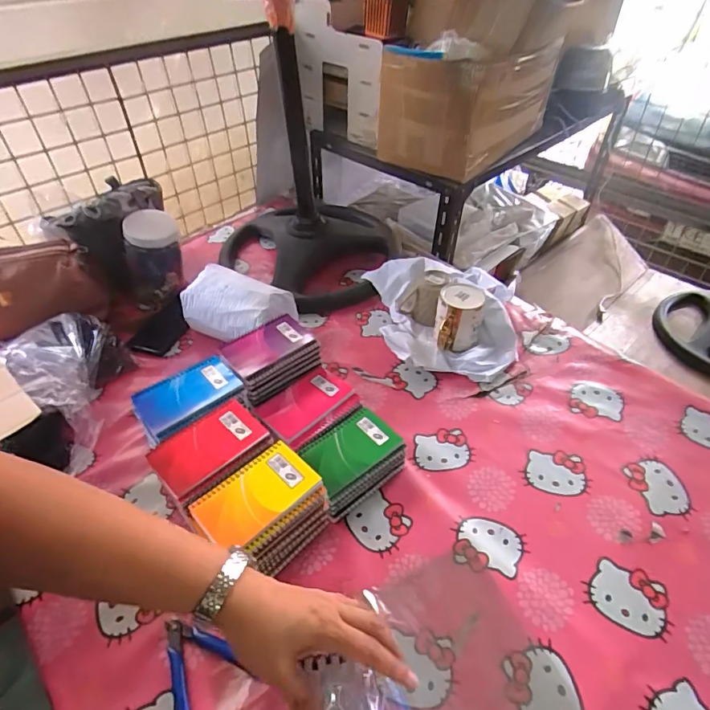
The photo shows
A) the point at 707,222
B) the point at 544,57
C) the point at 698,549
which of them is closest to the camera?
the point at 698,549

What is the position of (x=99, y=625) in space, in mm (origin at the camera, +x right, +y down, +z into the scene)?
(-285, 302, 515)

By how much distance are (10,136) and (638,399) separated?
3.748ft

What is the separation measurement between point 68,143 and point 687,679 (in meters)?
1.203

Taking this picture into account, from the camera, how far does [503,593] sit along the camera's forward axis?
0.532 metres

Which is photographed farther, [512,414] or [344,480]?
[512,414]

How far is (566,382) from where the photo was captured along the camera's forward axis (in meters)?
0.766

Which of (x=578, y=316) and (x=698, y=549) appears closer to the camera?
(x=698, y=549)

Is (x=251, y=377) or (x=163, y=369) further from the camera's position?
(x=163, y=369)

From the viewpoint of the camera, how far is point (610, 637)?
0.500 m

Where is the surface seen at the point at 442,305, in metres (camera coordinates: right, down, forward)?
(0.148, -0.084, 0.783)

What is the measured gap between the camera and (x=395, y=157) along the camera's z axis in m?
1.021

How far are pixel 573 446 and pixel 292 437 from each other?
41.0 centimetres

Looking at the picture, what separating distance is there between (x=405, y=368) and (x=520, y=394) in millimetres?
192

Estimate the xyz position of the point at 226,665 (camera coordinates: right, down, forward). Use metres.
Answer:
(-0.139, 0.334, 0.495)

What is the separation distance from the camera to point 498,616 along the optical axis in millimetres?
517

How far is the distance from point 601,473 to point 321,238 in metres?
0.667

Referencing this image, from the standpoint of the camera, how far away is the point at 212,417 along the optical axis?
24.17 inches

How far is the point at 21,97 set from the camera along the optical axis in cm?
78.5

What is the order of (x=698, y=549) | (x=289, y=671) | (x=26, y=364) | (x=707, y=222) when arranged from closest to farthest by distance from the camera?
(x=289, y=671), (x=698, y=549), (x=26, y=364), (x=707, y=222)

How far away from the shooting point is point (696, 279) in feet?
4.896

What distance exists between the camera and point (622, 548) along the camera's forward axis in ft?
1.850

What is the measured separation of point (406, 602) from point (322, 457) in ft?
0.658
